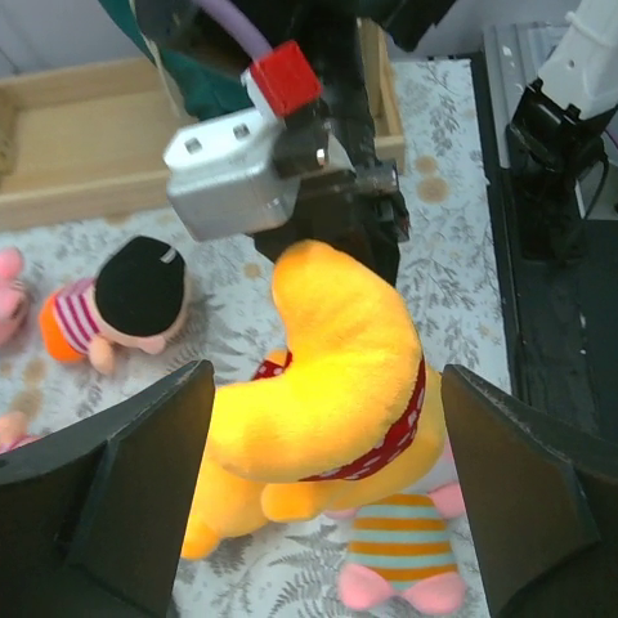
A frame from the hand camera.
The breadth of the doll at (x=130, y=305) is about 0.09 metres.
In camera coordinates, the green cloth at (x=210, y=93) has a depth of 0.56 metres.
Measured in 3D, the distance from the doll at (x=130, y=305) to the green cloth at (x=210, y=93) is 0.25 metres.
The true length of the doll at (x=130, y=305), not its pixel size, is 0.17 metres.
